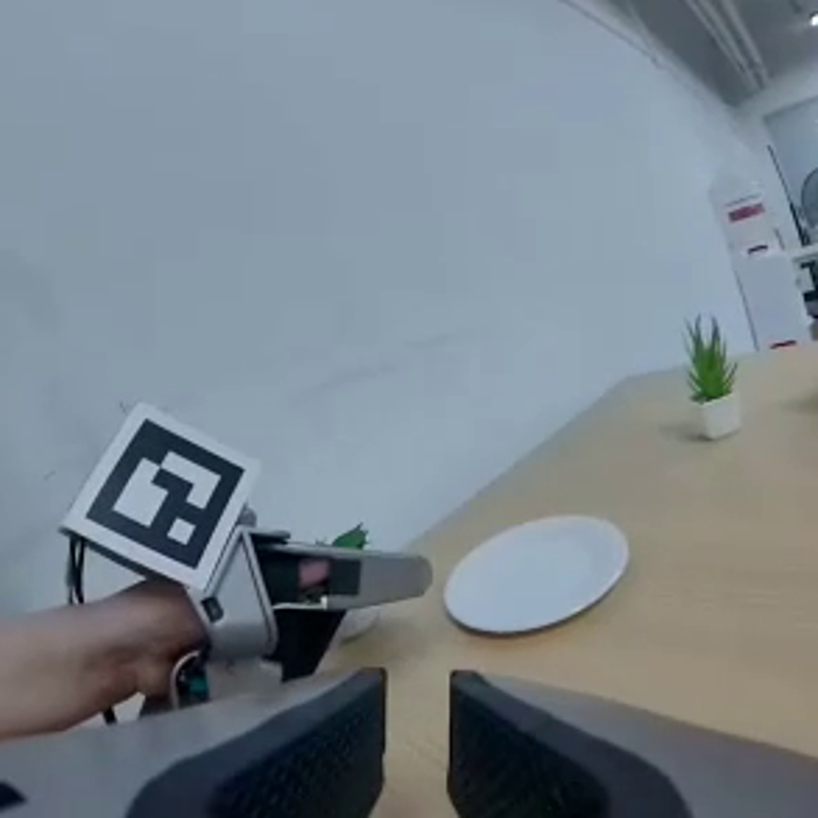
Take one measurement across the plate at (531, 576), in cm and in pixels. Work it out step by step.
Physical size ≈ 15.1 cm
Edges: (445, 605), (625, 545)
Apparent size = √((625 - 445)² + (605 - 545)²) = 190 px
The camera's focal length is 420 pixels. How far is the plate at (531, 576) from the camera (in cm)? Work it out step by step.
Depth = focal length × physical size / apparent size = 420 × 15.1 / 190 = 33.4 cm
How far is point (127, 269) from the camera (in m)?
0.385
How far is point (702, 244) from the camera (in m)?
1.501
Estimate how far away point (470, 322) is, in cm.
66.3
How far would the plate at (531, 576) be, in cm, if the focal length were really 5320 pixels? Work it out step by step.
Depth = focal length × physical size / apparent size = 5320 × 15.1 / 190 = 422.8 cm
